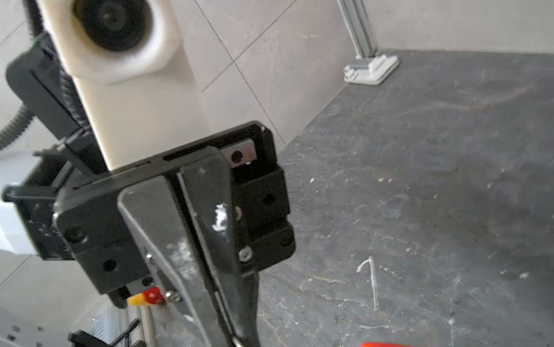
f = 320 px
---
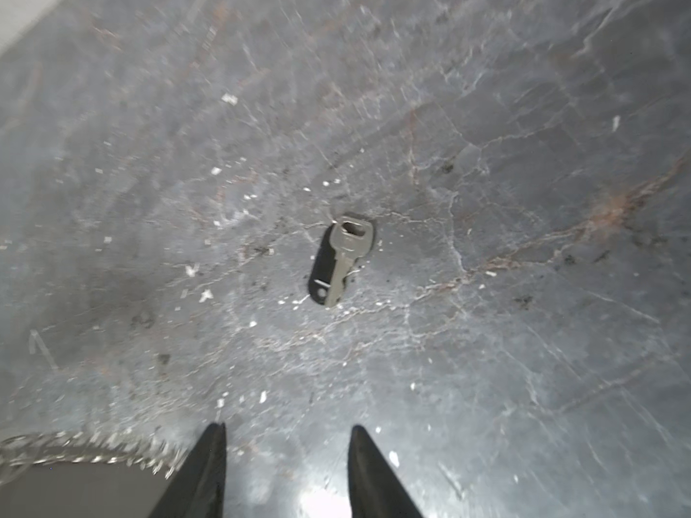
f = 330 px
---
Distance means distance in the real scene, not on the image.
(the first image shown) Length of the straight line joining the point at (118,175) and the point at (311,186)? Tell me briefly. Around 44.4 cm, point to point.
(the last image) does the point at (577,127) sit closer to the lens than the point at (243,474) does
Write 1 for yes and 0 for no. 1
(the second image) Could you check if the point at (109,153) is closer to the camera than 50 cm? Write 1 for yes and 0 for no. 1
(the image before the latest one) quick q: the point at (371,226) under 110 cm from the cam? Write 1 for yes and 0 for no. 1
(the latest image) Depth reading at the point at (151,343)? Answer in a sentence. That's 24.7 cm.
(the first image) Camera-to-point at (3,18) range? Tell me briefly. Somewhere near 51.8 cm.
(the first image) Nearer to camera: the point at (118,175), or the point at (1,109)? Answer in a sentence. The point at (118,175) is closest.
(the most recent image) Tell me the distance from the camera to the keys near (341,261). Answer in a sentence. The keys near (341,261) sit about 19.9 cm away.
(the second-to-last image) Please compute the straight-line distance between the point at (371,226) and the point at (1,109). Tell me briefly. Around 62.6 cm, point to point.
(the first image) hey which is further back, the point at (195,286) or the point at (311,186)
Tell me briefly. The point at (311,186), by depth.
